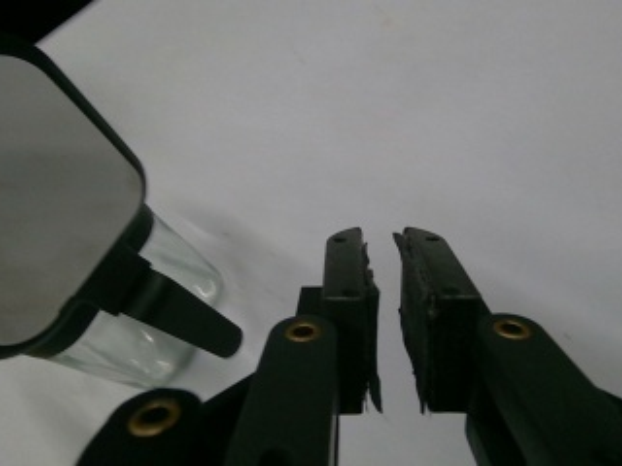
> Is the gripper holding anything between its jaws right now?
No, it's empty.
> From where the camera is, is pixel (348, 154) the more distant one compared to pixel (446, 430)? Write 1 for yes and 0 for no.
1
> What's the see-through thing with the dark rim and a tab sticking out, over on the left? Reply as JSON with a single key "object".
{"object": "clear container"}
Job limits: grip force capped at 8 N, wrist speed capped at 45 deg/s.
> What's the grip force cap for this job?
8 N
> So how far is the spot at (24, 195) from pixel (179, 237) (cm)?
16.0 cm
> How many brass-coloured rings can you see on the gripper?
There are three brass-coloured rings.
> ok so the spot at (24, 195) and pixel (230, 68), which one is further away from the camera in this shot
pixel (230, 68)
